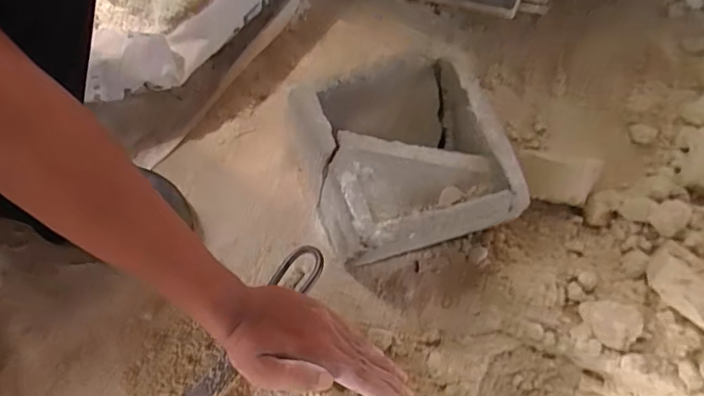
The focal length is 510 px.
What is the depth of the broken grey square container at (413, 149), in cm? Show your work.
Edge pixels: (316, 211), (513, 149)
Real size ~ 23.5 cm
Size in pixels = sqrt((513 - 316)**2 + (211 - 149)**2) = 207 px
Depth = focal length * real size / size in pixels = 510 * 23.5 / 207 = 57.9 cm
